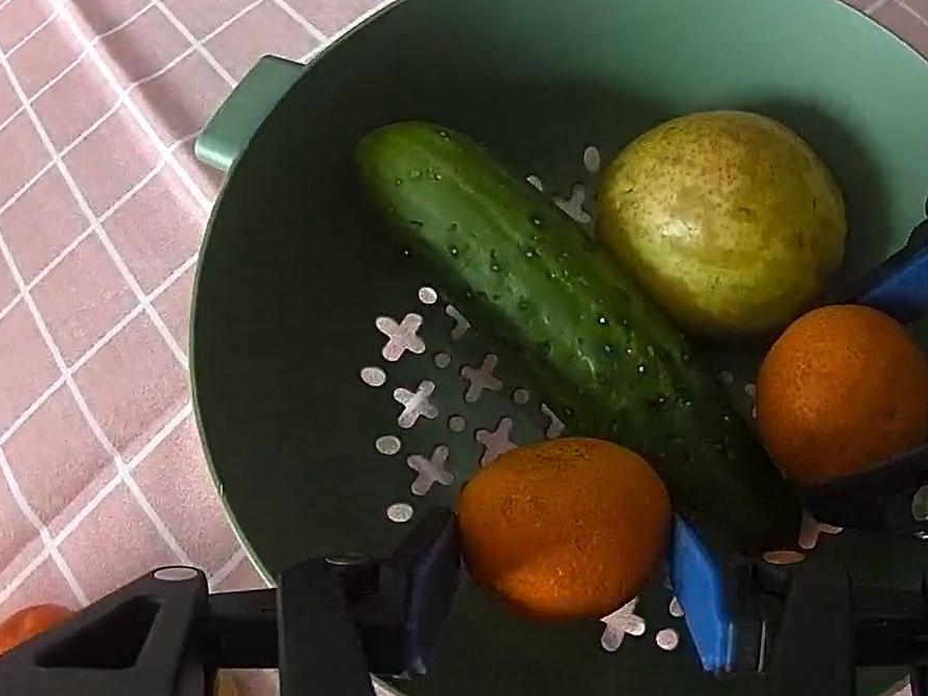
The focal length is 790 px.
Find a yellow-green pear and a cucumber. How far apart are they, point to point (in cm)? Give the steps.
Yellow-green pear: pixel (721, 223), depth ≈ 19.0 cm
Cucumber: pixel (556, 311), depth ≈ 18.9 cm
Difference across the image ≈ 4.6 cm
Depth difference = 19.0 - 18.9 = 0.1 cm
Distance = √(difference across the image² + depth difference²) = √(4.6² + 0.1²) = 4.6 cm
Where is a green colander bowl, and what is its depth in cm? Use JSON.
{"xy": [778, 26], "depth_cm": 20.3}
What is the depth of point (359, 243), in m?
0.212
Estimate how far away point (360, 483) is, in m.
0.198
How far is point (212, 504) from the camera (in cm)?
21.9
